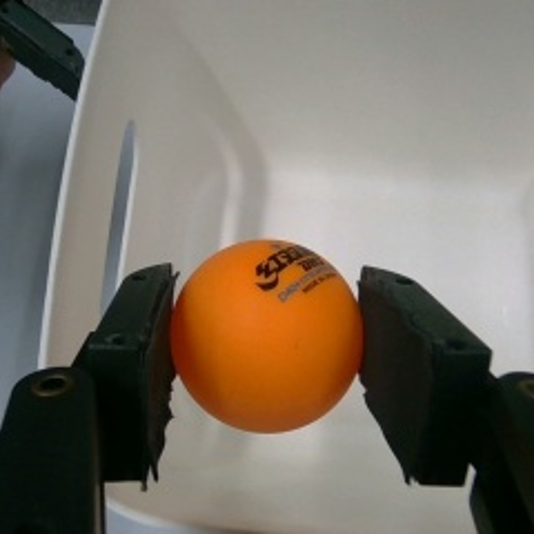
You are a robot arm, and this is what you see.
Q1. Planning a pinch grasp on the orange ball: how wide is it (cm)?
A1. Around 3.2 cm

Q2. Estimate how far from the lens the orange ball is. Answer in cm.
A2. Around 7.3 cm

